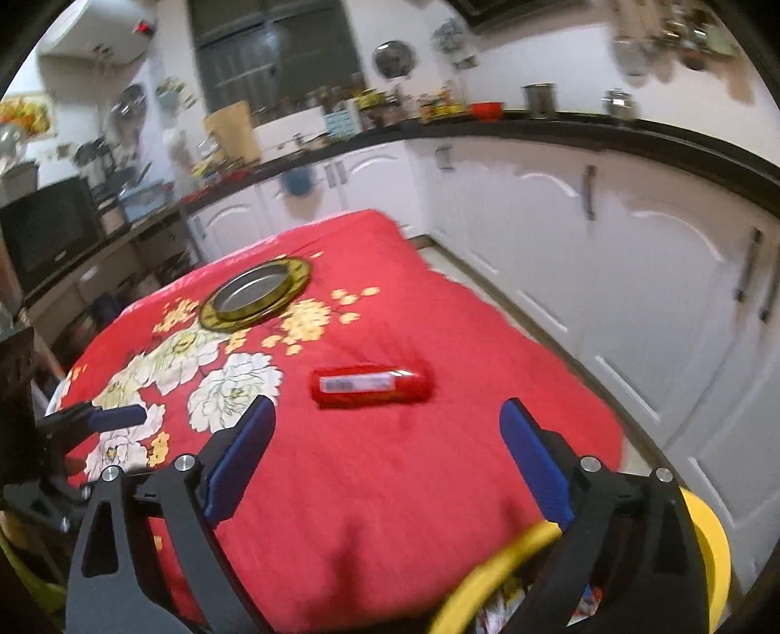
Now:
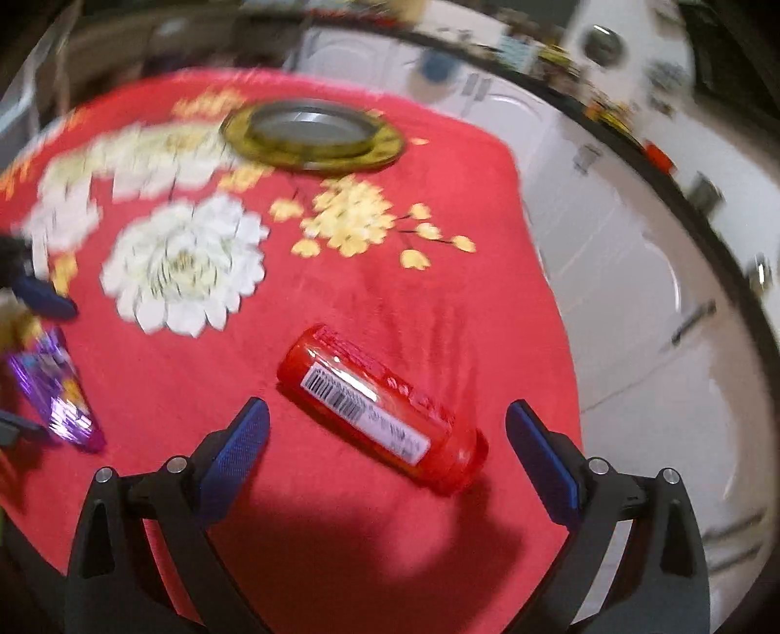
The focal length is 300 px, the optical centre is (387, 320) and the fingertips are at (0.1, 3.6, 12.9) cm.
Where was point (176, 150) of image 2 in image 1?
[184, 351]
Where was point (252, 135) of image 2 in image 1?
[221, 317]
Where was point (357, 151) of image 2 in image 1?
[286, 287]
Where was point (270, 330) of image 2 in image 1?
[299, 389]
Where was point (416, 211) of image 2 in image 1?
[336, 294]
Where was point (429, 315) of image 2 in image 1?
[370, 335]
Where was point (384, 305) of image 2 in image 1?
[345, 346]
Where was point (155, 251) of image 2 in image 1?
[216, 399]
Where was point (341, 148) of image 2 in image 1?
[277, 291]
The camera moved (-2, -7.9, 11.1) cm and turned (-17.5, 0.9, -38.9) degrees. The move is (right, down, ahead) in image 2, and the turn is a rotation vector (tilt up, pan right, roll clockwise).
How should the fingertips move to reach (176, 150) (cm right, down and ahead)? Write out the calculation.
Match in image 1: (184, 351)
Lens distortion: too large to triangulate
Estimated depth ≈ 18.2 cm
Right of the camera ≈ -18.6 cm
Down from the camera ≈ -14.9 cm
Offset = (right, down, depth) − fingertips = (-18.6, -14.9, 18.2) − (0.1, 3.6, 12.9) = (-18.7, -18.5, 5.3) cm
Between the fingers? no
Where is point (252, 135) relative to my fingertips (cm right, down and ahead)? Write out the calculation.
Match in image 1: (221, 317)
Lens distortion: too large to triangulate
Estimated depth ≈ 21.6 cm
Right of the camera ≈ -12.4 cm
Down from the camera ≈ -17.0 cm
Offset = (right, down, depth) − fingertips = (-12.4, -17.0, 21.6) − (0.1, 3.6, 12.9) = (-12.5, -20.6, 8.7) cm
Between the fingers? no
